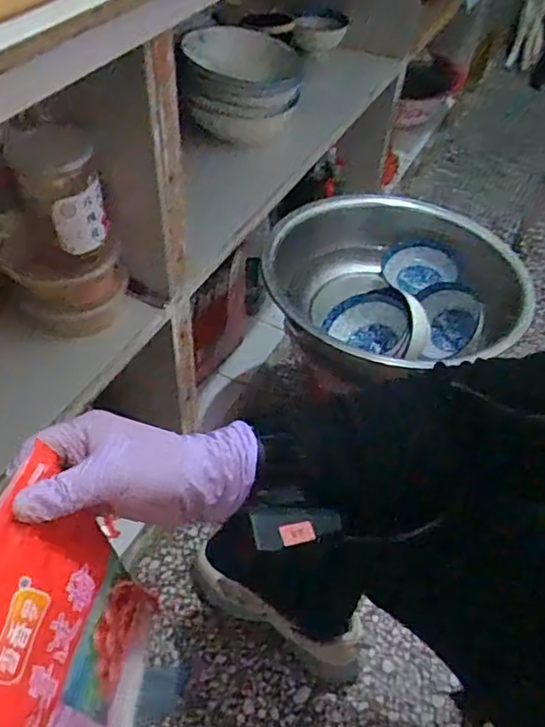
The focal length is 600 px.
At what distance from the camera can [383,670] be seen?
0.81 metres

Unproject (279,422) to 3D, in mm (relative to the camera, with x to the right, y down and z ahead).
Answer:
(12, 107, 1093)

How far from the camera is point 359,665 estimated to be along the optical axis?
815mm

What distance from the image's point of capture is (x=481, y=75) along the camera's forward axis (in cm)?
186.0

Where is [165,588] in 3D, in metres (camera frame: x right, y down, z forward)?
(-0.155, 0.326, 0.854)

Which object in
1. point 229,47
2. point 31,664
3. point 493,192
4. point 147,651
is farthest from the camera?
point 493,192

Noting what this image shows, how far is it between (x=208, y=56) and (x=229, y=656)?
846 millimetres

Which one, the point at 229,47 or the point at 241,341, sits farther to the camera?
the point at 241,341

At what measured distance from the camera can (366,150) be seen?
1234 millimetres

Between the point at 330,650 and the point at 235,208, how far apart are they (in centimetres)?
71.1

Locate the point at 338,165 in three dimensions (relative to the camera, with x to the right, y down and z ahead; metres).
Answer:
(0.125, -0.376, 1.155)

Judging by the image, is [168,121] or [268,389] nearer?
[168,121]

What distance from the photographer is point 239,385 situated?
42.43 inches

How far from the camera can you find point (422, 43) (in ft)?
4.61

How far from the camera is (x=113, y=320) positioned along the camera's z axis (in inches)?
25.38

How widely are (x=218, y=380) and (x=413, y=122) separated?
1040 millimetres

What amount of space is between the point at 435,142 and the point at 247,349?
0.97 m

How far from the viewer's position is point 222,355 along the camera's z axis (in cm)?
110.4

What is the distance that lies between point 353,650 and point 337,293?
1.664ft

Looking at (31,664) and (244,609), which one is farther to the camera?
(244,609)

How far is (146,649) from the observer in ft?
2.60

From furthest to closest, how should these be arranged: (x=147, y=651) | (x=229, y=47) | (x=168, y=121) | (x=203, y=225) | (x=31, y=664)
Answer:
(x=203, y=225) → (x=229, y=47) → (x=147, y=651) → (x=168, y=121) → (x=31, y=664)

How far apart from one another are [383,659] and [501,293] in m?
0.54
